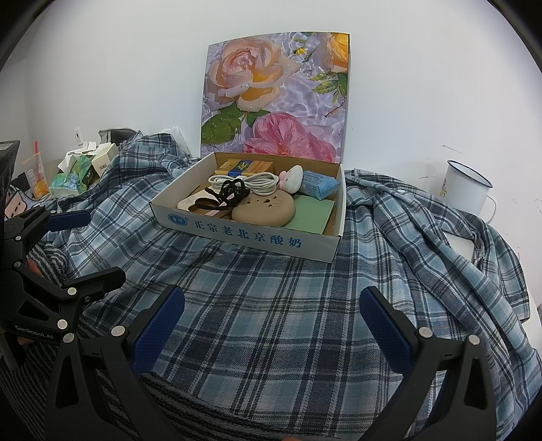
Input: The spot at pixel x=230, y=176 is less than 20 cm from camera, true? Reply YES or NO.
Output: NO
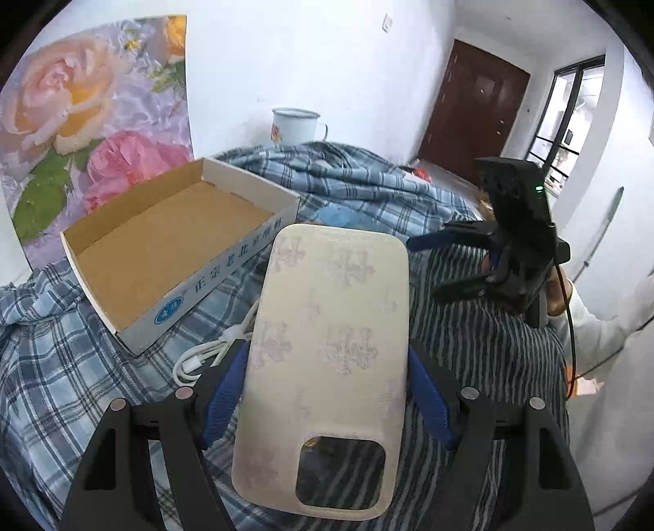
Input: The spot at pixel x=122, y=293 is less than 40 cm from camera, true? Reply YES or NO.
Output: YES
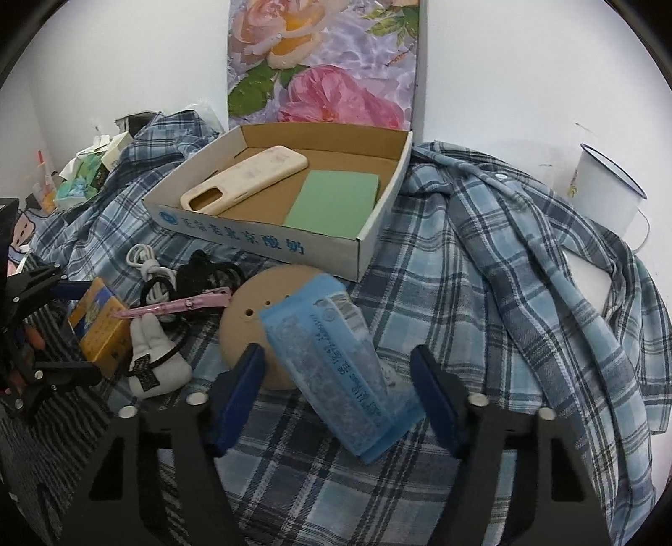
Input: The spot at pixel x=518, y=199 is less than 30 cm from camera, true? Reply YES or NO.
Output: YES
